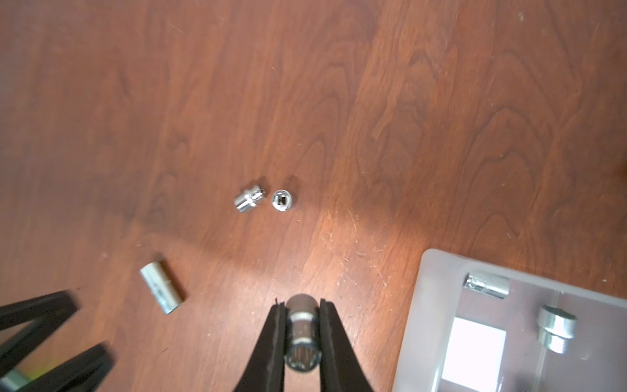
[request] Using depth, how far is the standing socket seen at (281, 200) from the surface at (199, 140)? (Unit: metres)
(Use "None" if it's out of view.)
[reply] approximately 0.105 meters
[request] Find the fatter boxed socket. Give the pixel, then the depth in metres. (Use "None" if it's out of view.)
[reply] (555, 327), 0.145 meters
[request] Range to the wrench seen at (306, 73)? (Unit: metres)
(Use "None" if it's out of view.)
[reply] None
